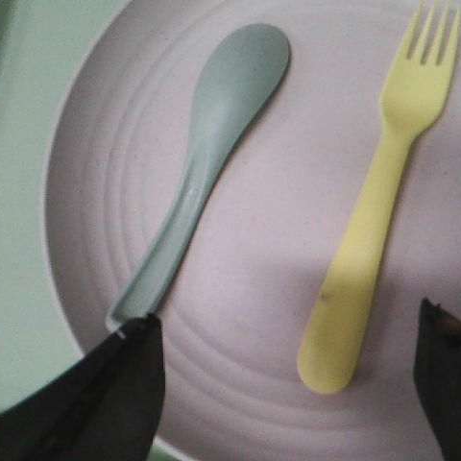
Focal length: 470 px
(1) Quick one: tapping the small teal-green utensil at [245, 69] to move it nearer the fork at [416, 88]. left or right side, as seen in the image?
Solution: left
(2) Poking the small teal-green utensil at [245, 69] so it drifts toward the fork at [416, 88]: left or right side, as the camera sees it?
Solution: left
